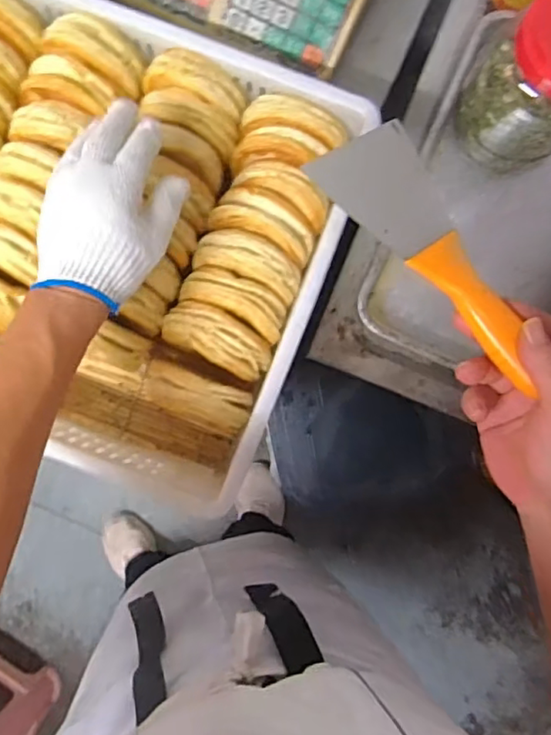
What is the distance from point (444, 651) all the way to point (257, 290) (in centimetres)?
130.7

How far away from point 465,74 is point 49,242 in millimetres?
520

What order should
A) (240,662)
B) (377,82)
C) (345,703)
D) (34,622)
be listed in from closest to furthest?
1. (345,703)
2. (240,662)
3. (377,82)
4. (34,622)

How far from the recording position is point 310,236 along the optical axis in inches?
22.37

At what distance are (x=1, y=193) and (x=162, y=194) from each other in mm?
184

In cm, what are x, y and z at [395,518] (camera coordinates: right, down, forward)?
(28.6, 35.8, 146.4)

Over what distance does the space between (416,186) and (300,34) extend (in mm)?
300

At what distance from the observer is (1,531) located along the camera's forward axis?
14.47 inches

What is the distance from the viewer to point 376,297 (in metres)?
0.683

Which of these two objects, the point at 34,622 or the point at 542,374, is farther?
the point at 34,622

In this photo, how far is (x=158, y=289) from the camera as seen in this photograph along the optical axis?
56.5cm

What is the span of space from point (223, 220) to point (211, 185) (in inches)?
1.88

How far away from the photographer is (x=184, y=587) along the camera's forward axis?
85.3 centimetres

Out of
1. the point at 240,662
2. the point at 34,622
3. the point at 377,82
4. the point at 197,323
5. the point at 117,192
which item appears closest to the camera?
the point at 117,192

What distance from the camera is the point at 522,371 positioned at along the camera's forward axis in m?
0.397

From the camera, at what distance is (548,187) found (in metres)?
0.693

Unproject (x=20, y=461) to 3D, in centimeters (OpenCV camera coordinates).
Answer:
(-16.4, 5.9, 37.9)

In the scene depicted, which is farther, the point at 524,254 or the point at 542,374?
the point at 524,254

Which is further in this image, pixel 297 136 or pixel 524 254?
pixel 524 254

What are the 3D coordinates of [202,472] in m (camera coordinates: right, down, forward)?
(-0.078, 0.108, 0.627)

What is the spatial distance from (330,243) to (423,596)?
3.960 feet

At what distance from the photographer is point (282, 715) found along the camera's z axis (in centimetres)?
37.8

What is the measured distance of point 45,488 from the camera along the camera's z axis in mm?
1459
